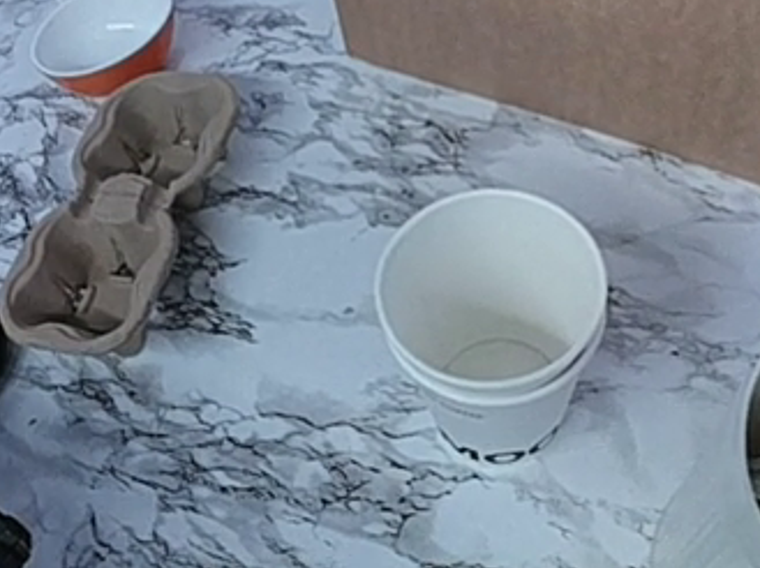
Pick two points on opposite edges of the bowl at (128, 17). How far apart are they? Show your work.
True size ≈ 11.2 cm
Opposite edges: (39, 69), (171, 6)
Size in the image = √((171 - 39)² + (69 - 6)²) = 146 px
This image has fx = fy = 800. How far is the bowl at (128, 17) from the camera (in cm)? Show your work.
Depth = focal length · true size / size in the image = 800 · 11.2 / 146 = 61.4 cm
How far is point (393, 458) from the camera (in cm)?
39.4
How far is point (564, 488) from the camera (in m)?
0.366
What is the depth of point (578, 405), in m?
0.390
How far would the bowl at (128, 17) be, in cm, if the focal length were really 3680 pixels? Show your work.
Depth = focal length · true size / size in the image = 3680 · 11.2 / 146 = 282.3 cm
